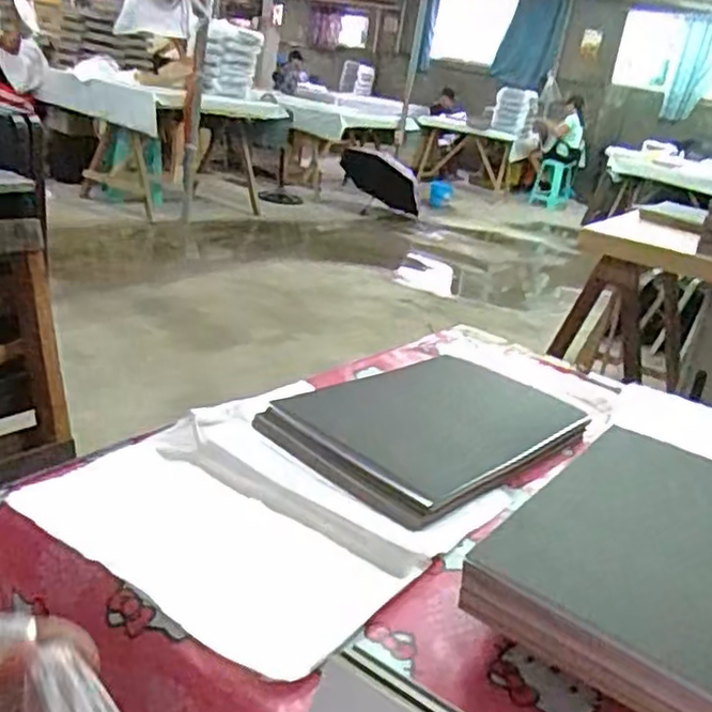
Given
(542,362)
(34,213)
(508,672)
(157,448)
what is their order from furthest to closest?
1. (34,213)
2. (542,362)
3. (157,448)
4. (508,672)

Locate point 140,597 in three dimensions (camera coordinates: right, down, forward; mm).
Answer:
(-165, 185, 592)

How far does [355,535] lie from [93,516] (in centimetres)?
24.8

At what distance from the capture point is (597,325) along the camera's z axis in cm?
278.2

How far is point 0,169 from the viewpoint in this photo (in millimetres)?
1972

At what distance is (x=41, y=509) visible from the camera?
2.324 feet

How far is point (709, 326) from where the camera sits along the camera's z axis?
2103mm

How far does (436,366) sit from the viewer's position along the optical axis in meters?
1.075

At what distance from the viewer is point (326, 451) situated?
0.818 meters

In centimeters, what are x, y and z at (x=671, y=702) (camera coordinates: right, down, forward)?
(21.6, 23.6, 50.1)

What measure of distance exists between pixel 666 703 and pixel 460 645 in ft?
0.526

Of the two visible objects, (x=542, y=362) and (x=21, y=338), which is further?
(x=21, y=338)

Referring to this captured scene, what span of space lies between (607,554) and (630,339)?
235.5 centimetres

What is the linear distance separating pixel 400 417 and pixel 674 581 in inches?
15.81

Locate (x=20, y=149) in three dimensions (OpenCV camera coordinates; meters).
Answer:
(-0.913, -0.568, 2.005)

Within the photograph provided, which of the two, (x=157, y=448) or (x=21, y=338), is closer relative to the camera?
(x=157, y=448)

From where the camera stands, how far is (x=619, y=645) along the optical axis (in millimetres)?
518

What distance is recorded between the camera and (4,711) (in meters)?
0.283

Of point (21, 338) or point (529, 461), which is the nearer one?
point (529, 461)

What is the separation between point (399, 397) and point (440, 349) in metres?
0.319

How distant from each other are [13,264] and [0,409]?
36.9 cm

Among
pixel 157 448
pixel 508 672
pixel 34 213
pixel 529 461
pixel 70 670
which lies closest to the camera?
pixel 70 670

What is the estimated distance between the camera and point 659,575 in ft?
1.975
